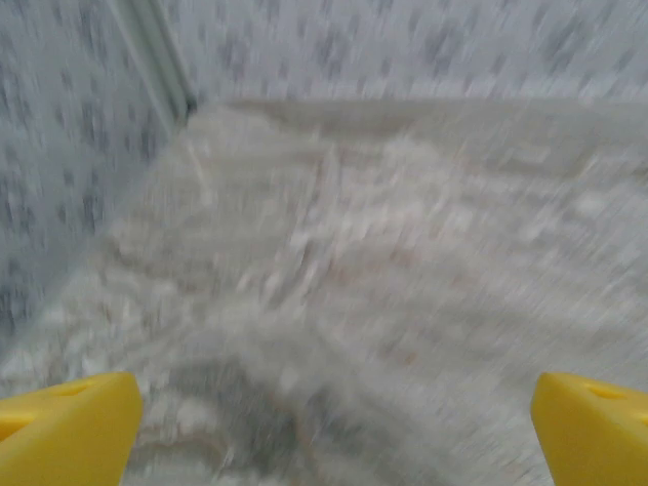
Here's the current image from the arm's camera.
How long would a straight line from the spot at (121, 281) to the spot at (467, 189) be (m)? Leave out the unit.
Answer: 0.264
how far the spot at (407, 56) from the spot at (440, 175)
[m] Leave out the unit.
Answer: 0.171
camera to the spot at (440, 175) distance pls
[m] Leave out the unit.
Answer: 0.324
